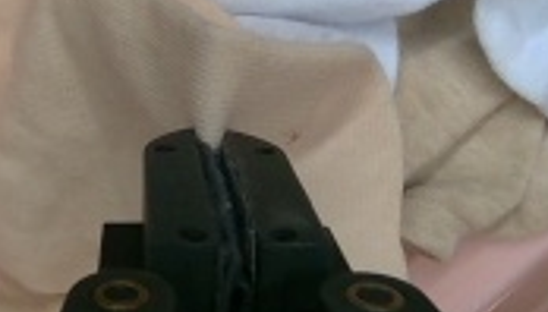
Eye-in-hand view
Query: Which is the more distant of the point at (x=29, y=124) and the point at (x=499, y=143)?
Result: Of the point at (x=29, y=124) and the point at (x=499, y=143), the more remote from the camera is the point at (x=499, y=143).
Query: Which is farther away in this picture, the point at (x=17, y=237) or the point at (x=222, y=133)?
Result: Seen from the camera, of the point at (x=17, y=237) and the point at (x=222, y=133) the further one is the point at (x=17, y=237).
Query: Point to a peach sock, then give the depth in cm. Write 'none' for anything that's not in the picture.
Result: (x=51, y=74), 13.6 cm
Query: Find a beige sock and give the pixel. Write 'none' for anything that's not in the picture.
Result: (x=458, y=140)
